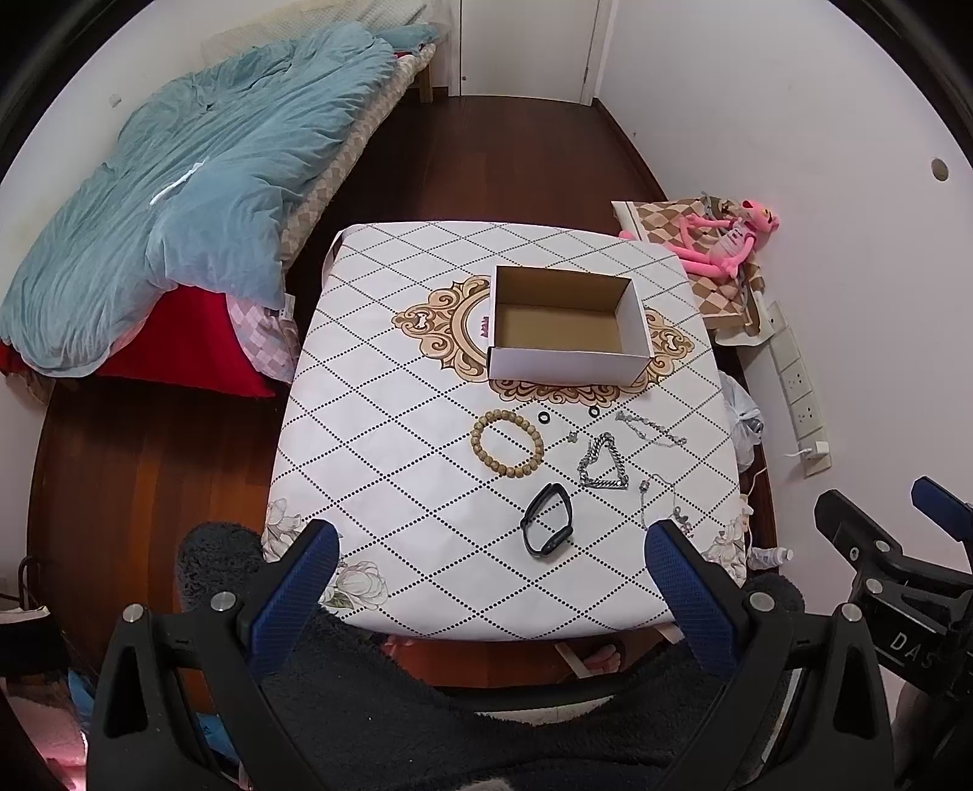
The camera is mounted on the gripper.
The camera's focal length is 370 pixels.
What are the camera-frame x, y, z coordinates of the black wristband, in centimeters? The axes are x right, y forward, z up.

(6.1, 37.4, -12.0)

